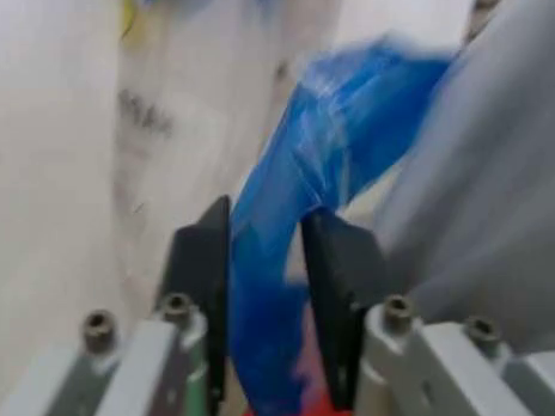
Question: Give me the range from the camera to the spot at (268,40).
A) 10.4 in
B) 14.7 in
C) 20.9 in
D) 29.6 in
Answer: A

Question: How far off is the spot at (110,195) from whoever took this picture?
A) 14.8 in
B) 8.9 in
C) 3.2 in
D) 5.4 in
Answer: A

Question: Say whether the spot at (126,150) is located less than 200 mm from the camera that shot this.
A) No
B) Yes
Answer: A

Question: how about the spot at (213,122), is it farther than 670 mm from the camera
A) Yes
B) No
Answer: B

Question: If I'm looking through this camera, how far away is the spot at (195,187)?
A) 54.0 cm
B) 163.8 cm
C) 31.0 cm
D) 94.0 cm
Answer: C

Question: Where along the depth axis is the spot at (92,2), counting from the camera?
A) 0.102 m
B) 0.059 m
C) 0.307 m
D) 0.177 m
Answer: C

